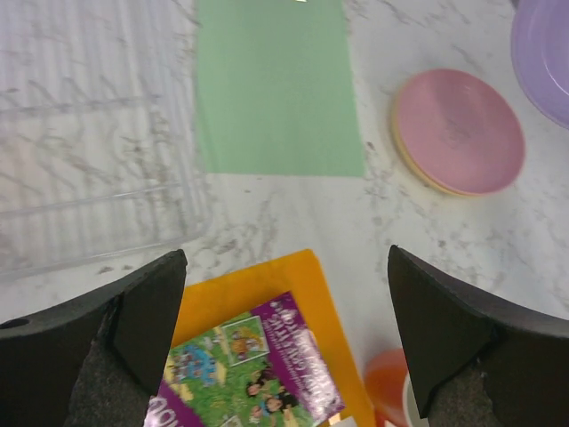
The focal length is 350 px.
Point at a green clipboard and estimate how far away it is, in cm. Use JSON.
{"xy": [276, 104], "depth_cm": 45.6}
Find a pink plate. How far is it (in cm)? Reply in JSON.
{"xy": [460, 133], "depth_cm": 50.8}
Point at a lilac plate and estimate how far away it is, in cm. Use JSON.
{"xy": [540, 31], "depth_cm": 34.7}
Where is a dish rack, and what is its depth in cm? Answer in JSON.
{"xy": [101, 177], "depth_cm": 37.8}
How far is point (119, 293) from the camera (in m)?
0.096
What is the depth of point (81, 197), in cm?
36.7
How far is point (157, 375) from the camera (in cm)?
11.7
